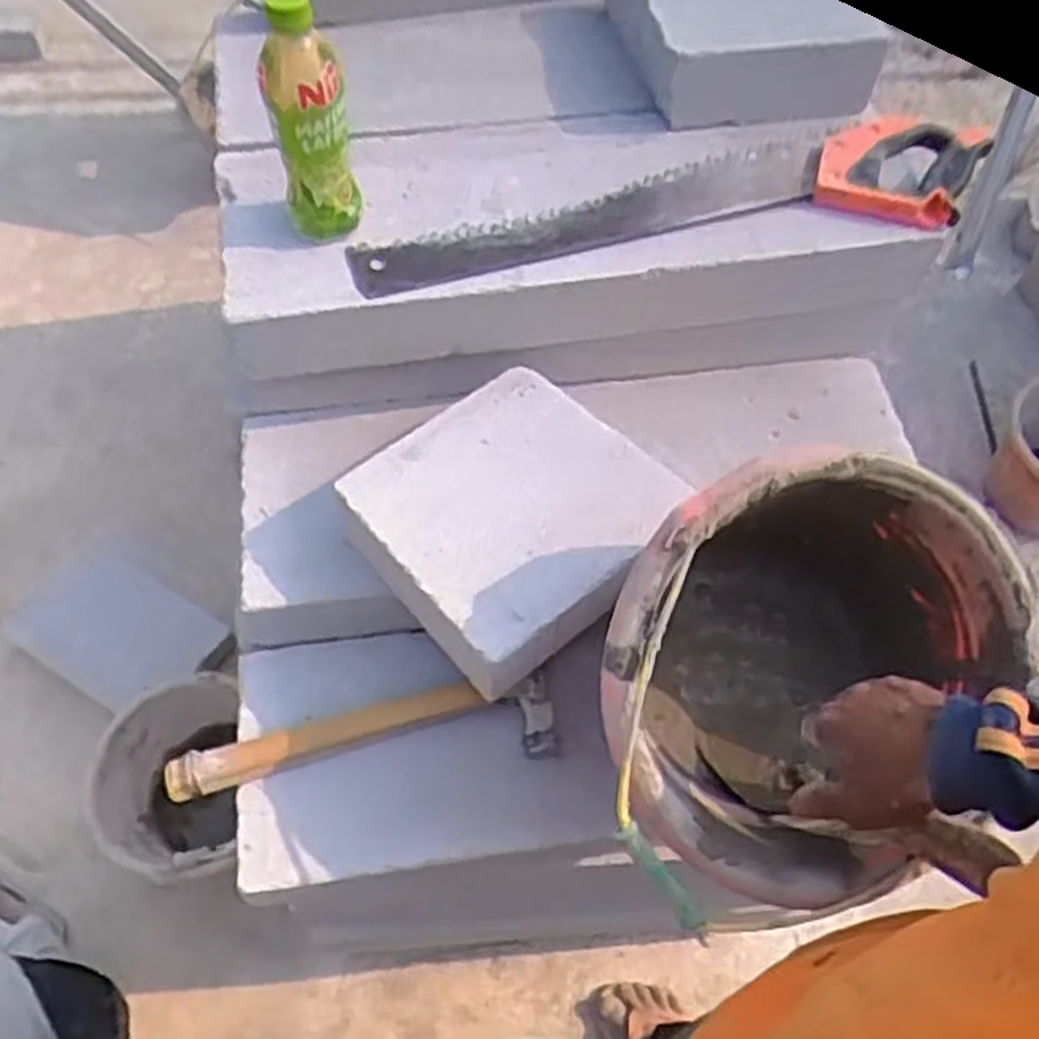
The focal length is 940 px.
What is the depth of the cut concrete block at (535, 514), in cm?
74.4
